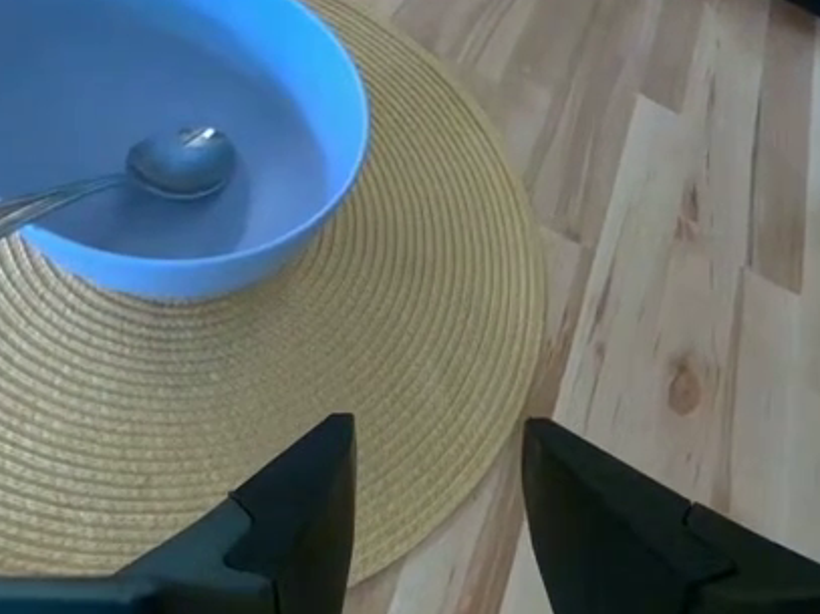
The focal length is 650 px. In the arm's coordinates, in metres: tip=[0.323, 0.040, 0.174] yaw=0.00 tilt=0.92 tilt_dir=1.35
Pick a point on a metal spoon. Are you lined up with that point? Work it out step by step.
Metal spoon: at (25, 208)
Going straight down, the gripper lands at: (301, 608)
Error right in the image ≈ -0.106 m
Error up in the image ≈ 0.097 m
Image right, in the arm's axes = (cos(yaw), sin(yaw)) = (cos(0.00), sin(0.00)) = (1.000, 0.000)
Image up, in the arm's axes = (-sin(yaw), cos(yaw)) = (0.000, 1.000)
Move = error right · image right + error up · image up = -0.106 · (1.000, 0.000) + 0.097 · (0.000, 1.000) = (-0.106, 0.097) m
New position = tip + move = (0.323, 0.040) + (-0.106, 0.097) = (0.217, 0.137) m
Distance to move = √((-0.106)² + 0.097²) = 0.144 m
Lined up (within 0.02 m)? 0.144 ≥ 0.02, so no
